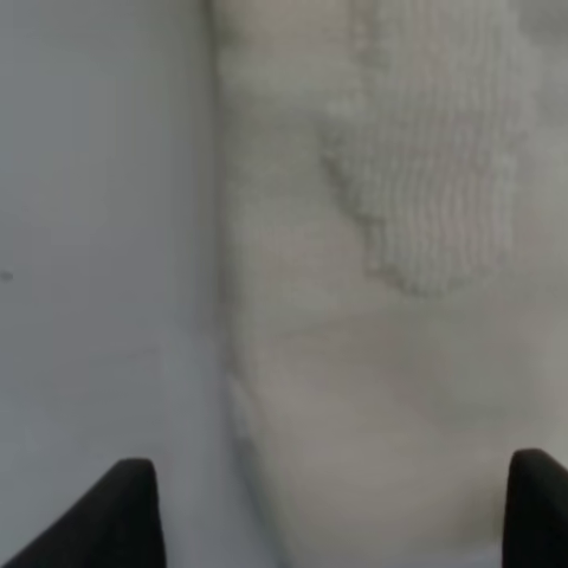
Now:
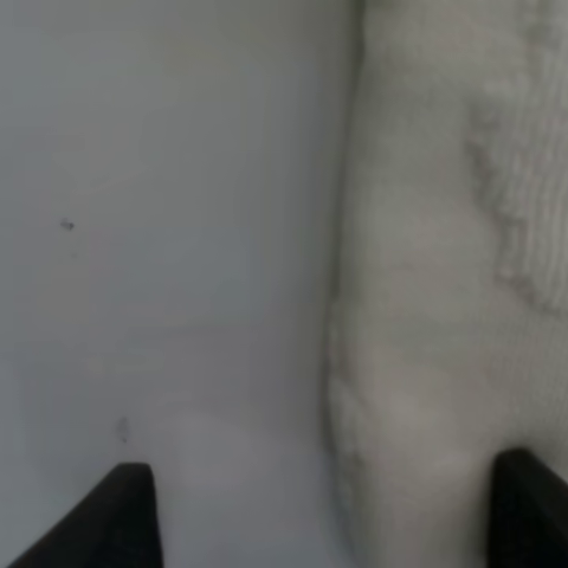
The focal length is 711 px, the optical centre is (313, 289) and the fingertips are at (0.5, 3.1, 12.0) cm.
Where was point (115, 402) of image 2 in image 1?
[75, 416]
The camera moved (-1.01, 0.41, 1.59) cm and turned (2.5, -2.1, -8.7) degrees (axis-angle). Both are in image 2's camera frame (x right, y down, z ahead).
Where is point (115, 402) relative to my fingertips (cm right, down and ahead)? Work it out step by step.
In image 1: (75, 416)
Lens distortion: small
With the camera's turn undone = (75, 416) rotated by (-2.5, 2.1, 8.7) degrees = (83, 411)
Shift in x = 83 - 115 = -32 px
Pixels from centre = 83 - 313 = -230 px
Depth = (focal length * move right - pixels from centre * move ahead) / shift = (711 * (-1.01) - (-230) * 1.59) / (-32) = (-718.11 - (-365.7)) / (-32) = -352.41 / (-32) = 11.0 cm
Right of the camera = (x - centre x) * depth / focal length = (115 - 313) * 11.0 / 711 = -3.1 cm
Down from the camera = (y - centre y) * depth / focal length = (402 - 289) * 11.0 / 711 = 1.7 cm
Offset = (right, down, depth) - fingertips = (-3.1, 1.7, 11.0) - (0.5, 3.1, 12.0) = (-3.6, -1.4, -1.0) cm
Between the fingers? maybe
